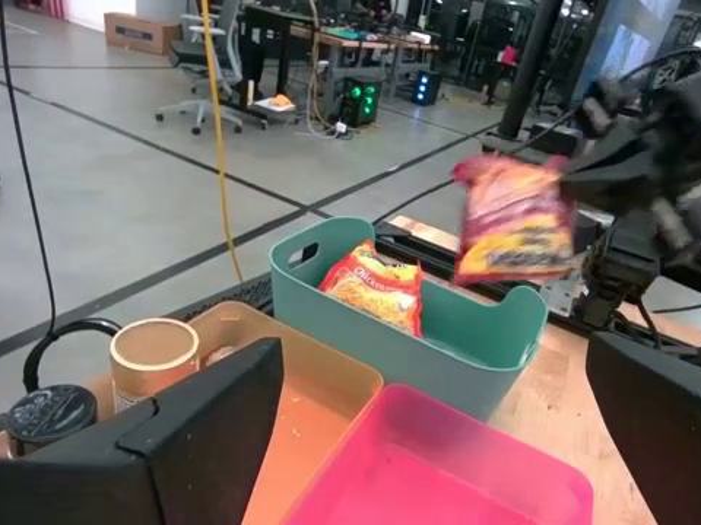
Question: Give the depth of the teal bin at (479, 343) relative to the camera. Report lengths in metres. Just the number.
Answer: 0.55

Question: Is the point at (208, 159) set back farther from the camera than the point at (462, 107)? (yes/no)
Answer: no

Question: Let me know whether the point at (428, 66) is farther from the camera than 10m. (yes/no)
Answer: no

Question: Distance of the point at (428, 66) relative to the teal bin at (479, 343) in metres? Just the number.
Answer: 6.08

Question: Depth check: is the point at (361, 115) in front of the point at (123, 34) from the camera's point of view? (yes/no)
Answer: yes

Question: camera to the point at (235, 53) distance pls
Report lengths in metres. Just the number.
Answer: 3.74

